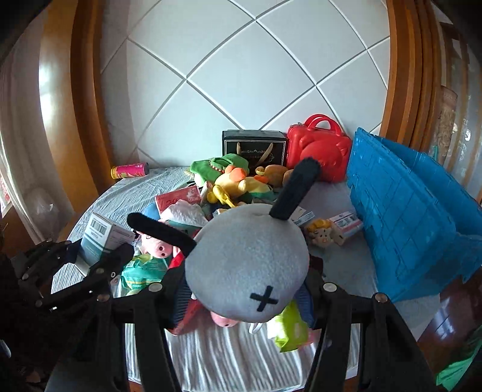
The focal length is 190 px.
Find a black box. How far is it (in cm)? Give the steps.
Pixel: (253, 147)
Opposite edges: (222, 151), (285, 152)
Apparent size = √((285 - 222)² + (152 - 151)²) = 63 px
True size ≈ 26.7 cm
Distance from the camera = focal length · true size / apparent size = 190 · 26.7 / 63 = 80.5 cm
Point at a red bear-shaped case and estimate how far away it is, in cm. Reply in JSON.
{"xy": [319, 150], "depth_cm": 68.5}
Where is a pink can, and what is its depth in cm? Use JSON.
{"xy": [129, 170], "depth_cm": 76.1}
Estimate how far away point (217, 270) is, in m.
0.077
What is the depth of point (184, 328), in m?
0.311
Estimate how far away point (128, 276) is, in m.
0.355
